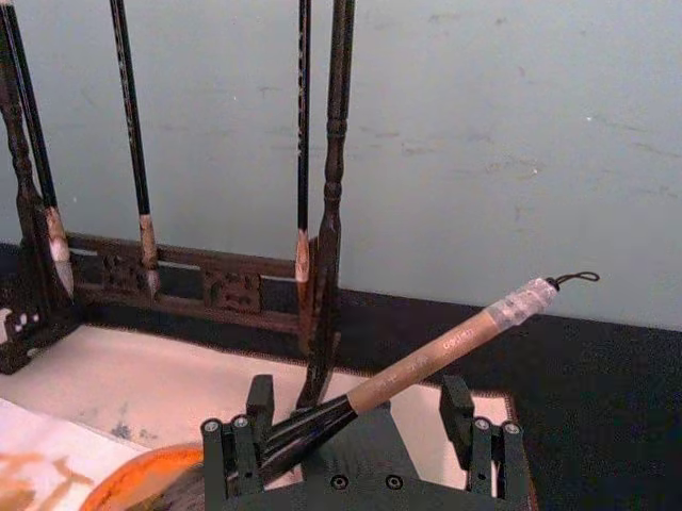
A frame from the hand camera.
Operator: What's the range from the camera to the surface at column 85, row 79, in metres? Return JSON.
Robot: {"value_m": 0.480}
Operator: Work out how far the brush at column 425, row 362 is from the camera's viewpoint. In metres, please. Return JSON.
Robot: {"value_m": 0.206}
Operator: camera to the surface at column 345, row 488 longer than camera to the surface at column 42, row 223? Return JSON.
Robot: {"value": false}
